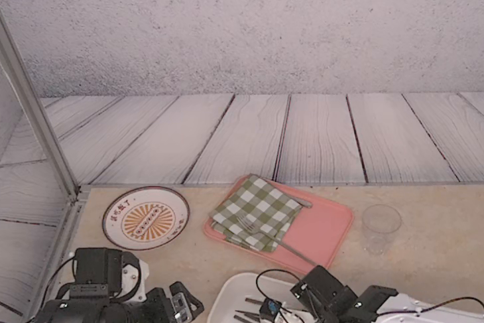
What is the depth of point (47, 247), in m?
1.172
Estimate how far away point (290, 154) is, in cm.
120.0
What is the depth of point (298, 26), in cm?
96.9
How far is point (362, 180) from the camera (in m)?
1.269
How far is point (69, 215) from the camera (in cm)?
123.8
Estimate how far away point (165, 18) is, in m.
0.953
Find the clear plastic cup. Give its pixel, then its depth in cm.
(378, 221), 111.8 cm
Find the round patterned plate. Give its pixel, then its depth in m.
(138, 217), 1.174 m
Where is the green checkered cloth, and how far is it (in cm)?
(256, 213), 115.7 cm
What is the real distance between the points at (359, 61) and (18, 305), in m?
0.863
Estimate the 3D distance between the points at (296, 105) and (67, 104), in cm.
50.0
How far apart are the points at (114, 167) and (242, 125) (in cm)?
35.2
